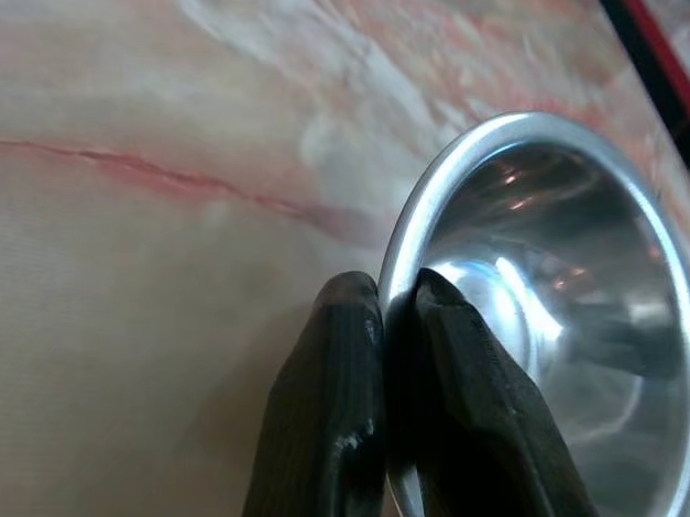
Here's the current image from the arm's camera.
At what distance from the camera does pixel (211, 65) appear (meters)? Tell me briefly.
In camera coordinates, pixel (211, 65) has a depth of 0.159 meters.
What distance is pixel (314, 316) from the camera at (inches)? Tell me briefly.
From the viewpoint of this photo, pixel (314, 316) is 3.0 inches away.
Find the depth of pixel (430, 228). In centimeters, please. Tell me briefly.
Pixel (430, 228) has a depth from the camera of 9.0 centimeters.
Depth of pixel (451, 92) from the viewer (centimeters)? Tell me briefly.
In this image, the depth of pixel (451, 92) is roughly 22.8 centimeters.
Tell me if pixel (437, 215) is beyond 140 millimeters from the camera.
no
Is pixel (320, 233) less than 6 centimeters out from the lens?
no
